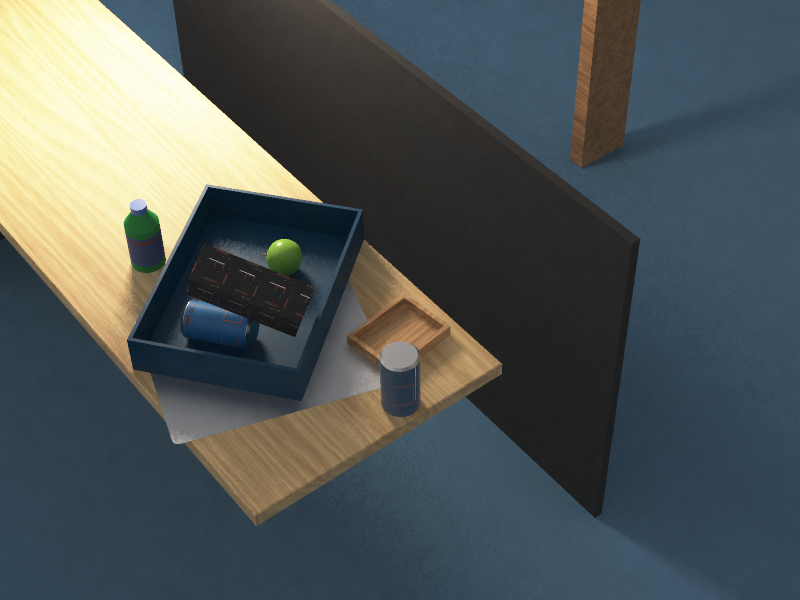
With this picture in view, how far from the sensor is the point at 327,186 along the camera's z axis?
3.486 meters

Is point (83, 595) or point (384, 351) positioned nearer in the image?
point (384, 351)

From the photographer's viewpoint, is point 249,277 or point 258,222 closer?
point 249,277

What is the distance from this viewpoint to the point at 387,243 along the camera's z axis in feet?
11.053

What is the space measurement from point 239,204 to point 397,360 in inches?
21.65

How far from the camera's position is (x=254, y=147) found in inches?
117.03

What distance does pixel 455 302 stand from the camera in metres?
3.234

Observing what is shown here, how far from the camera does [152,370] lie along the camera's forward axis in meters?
2.562

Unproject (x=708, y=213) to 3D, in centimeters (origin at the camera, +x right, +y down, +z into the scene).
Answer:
(78.0, -21.9, 381.6)

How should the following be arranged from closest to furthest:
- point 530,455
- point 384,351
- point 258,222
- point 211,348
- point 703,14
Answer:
point 384,351 < point 211,348 < point 258,222 < point 530,455 < point 703,14

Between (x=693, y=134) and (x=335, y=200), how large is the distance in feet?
3.610

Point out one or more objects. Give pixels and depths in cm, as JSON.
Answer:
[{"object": "tray", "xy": [398, 327], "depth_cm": 262.9}, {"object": "box", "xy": [249, 290], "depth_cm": 249.5}]

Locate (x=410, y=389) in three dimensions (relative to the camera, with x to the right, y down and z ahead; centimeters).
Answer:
(1.7, 14.5, 244.4)

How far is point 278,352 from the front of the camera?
259.2cm

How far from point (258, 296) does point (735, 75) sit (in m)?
2.161

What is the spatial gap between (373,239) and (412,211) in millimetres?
240

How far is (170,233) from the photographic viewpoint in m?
2.806

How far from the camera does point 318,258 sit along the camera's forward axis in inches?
108.27
